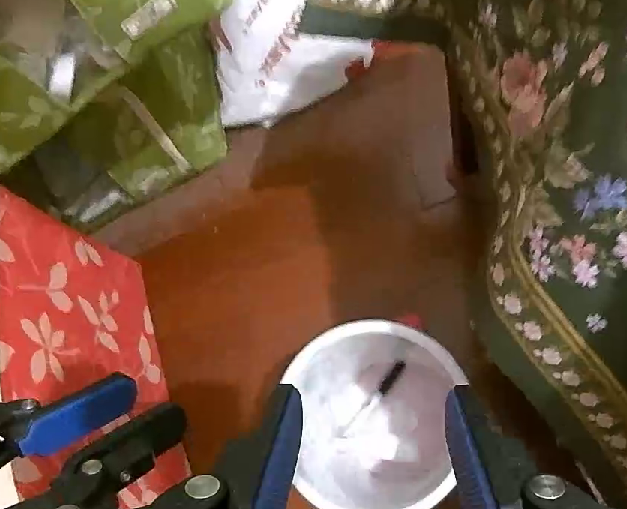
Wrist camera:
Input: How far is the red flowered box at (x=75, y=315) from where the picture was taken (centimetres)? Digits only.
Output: 53.4
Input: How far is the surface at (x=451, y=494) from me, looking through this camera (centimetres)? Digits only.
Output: 49.9
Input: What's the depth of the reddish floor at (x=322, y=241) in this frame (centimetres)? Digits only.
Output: 67.9
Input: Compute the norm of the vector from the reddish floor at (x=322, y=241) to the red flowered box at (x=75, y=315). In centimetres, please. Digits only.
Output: 36.4
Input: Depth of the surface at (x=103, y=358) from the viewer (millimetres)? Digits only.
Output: 553
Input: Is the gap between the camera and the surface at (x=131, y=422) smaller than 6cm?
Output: no
